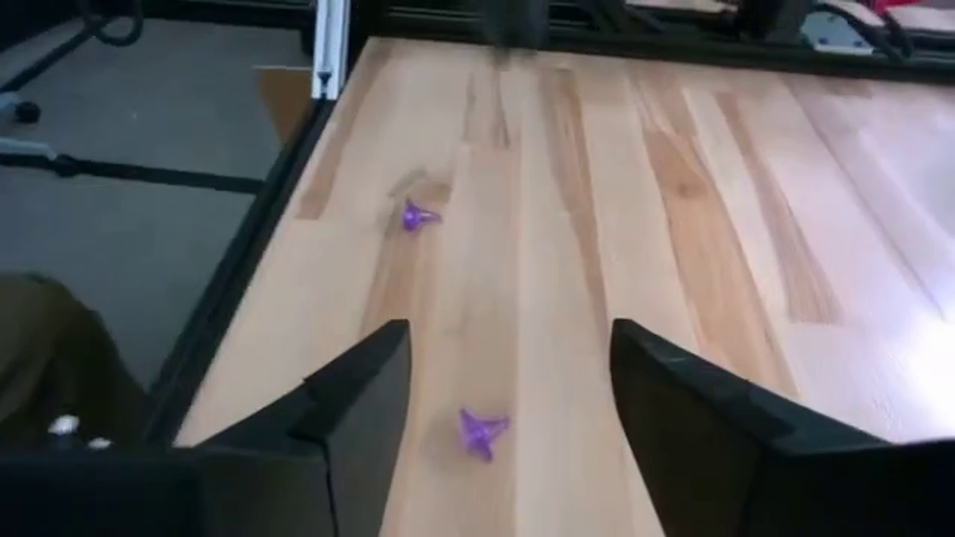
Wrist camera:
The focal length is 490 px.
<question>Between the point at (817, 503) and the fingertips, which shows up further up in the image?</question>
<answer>the fingertips</answer>
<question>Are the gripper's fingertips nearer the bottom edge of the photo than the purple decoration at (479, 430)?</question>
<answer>no</answer>
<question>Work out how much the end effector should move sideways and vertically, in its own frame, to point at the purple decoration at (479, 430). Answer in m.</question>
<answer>left by 0.008 metres / down by 0.083 metres</answer>
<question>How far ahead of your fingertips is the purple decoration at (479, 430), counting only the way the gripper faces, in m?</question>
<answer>0.074 metres</answer>
